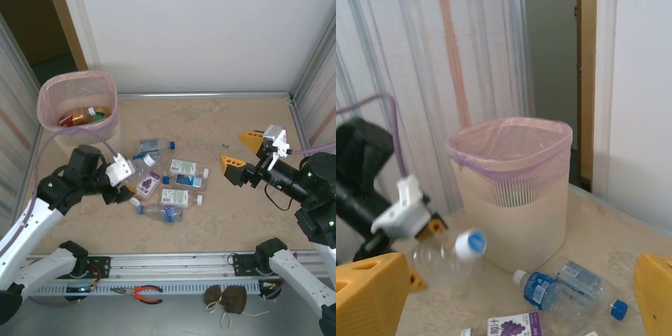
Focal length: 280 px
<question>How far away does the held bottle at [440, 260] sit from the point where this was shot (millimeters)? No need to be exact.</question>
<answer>about 358 mm</answer>
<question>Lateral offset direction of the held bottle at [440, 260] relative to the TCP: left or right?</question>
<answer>left</answer>
